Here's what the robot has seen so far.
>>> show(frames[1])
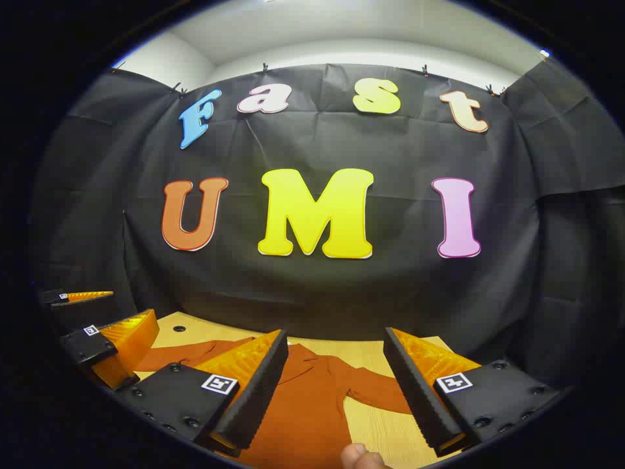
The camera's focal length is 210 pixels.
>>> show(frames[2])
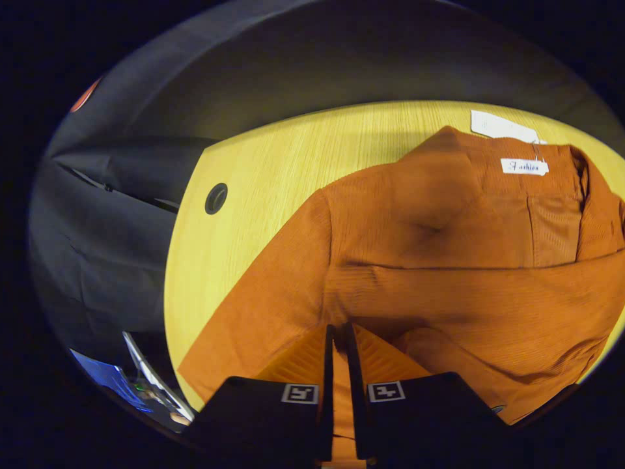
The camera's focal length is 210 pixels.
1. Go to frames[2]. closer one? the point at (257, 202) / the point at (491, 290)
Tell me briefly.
The point at (491, 290), it seems.
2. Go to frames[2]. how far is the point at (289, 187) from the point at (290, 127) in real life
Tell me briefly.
5.0 inches or so.
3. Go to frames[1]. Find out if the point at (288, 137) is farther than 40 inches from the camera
No
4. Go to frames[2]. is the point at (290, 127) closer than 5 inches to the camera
No
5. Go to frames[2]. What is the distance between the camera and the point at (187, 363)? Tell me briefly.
Somewhere near 10.2 inches.
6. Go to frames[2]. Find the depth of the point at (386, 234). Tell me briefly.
Approximately 6.5 inches.
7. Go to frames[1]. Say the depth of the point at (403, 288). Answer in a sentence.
That's 23.6 inches.
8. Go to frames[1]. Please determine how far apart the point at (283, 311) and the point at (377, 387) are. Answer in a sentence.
I get 16.2 inches.
